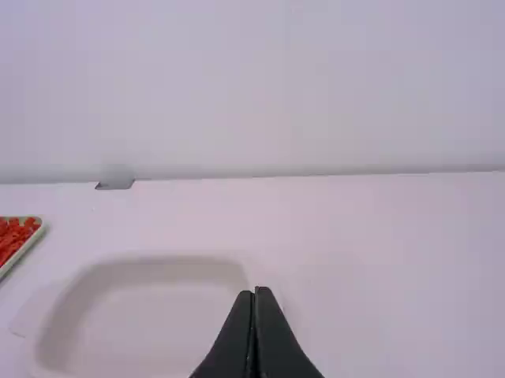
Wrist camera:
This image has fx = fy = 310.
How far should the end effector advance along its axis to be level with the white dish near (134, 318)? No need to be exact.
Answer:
16 centimetres
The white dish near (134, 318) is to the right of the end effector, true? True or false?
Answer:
false
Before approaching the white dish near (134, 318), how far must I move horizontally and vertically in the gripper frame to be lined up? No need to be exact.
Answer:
left 12 centimetres / down 18 centimetres
